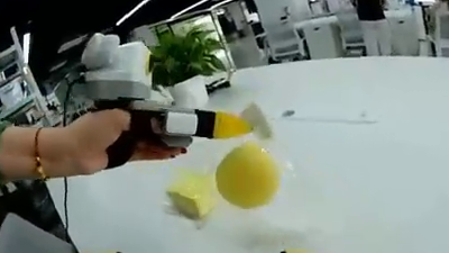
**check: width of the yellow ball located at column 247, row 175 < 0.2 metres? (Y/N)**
Y

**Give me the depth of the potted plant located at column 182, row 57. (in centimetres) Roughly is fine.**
Around 85 centimetres

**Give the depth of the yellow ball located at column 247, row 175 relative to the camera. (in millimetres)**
Around 266 millimetres

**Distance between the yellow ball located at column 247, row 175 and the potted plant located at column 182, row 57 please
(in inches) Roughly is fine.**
Around 28 inches

